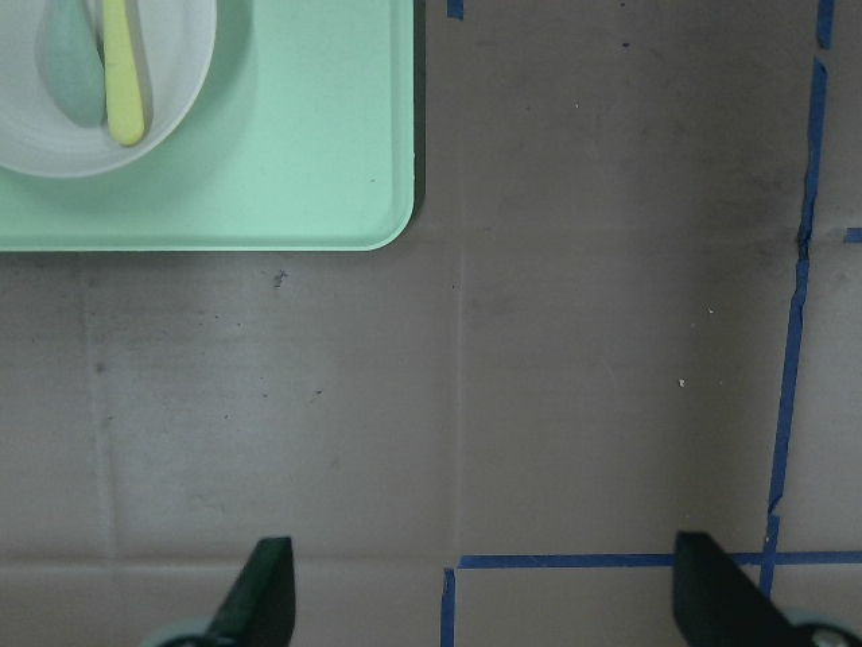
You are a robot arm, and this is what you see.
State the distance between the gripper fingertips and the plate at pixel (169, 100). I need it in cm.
~35.7 centimetres
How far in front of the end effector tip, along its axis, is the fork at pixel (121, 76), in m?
~0.244 metres
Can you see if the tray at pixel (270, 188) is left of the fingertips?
Yes
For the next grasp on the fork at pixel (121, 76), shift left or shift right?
Left
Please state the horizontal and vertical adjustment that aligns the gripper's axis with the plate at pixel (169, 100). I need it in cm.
Left 18.1 centimetres, then up 17.2 centimetres
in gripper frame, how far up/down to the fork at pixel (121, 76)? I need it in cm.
Up 18.4 centimetres
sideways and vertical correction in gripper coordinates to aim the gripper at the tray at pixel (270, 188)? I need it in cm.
Left 12.0 centimetres, then up 11.8 centimetres
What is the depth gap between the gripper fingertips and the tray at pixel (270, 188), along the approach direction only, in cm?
~26.3 centimetres
